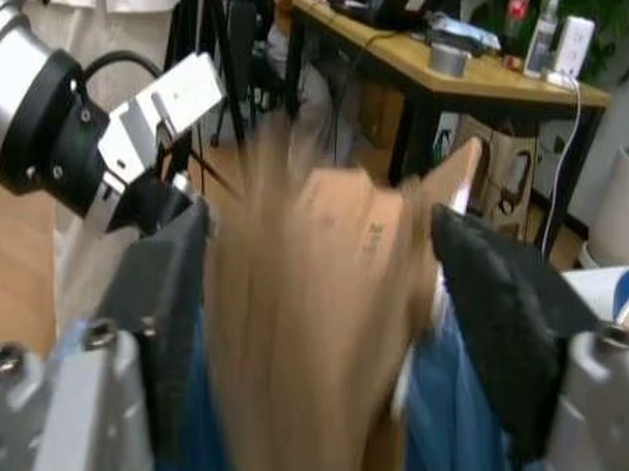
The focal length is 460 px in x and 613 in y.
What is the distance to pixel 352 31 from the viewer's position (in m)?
1.602

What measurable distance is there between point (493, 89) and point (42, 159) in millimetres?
1307

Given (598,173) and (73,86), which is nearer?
(73,86)

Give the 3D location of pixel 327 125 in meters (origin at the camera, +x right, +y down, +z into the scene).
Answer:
(0.053, -0.383, 2.120)

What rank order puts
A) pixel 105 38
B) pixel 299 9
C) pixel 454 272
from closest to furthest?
pixel 454 272
pixel 105 38
pixel 299 9

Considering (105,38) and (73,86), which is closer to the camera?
(73,86)

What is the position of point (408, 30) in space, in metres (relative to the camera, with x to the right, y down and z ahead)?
(0.370, -0.616, 1.850)

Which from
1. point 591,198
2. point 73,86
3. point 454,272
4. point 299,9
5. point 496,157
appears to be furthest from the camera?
point 591,198

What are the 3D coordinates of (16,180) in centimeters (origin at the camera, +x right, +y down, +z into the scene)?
(-20.9, -2.9, 29.8)

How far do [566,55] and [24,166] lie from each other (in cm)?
166.7

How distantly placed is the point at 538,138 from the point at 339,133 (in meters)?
1.019

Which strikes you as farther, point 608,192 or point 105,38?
point 608,192

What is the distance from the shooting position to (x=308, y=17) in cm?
187.9

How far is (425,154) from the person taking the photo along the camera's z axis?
134.2 cm

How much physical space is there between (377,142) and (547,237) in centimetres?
149.0

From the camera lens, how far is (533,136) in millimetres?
2358

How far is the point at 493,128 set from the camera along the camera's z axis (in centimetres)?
226.8

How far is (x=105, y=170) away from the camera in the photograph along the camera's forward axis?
0.307 meters

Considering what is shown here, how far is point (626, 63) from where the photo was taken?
2.603 m

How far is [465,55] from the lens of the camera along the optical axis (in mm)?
1315

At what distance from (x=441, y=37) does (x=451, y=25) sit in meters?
0.186

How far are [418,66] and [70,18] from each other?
97.8cm

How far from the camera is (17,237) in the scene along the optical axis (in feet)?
5.294
